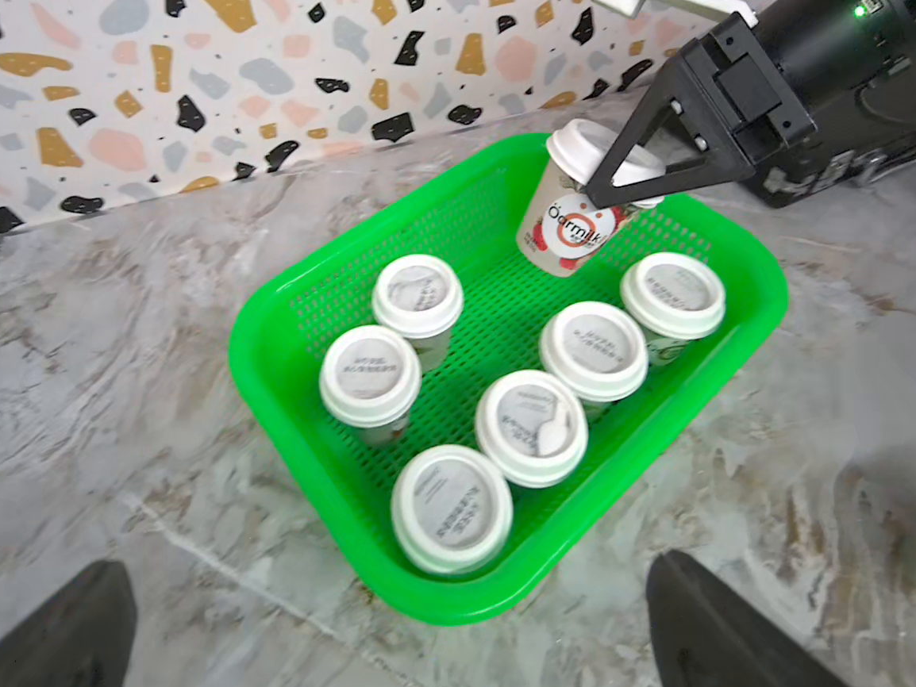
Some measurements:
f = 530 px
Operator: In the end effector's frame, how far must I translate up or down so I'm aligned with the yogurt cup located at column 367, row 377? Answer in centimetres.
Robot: It's 14.2 cm down in the gripper's frame.
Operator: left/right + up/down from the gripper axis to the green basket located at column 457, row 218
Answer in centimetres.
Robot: It's 6.5 cm right and 9.1 cm down.
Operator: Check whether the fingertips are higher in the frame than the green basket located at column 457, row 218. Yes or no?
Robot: No.
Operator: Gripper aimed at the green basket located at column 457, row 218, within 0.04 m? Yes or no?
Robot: No
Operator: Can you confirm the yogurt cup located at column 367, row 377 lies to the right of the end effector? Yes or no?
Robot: No
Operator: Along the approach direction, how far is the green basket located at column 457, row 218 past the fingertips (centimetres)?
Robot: About 40.8 cm, forward only.
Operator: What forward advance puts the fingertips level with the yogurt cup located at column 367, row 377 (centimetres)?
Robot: Something like 24.8 cm.
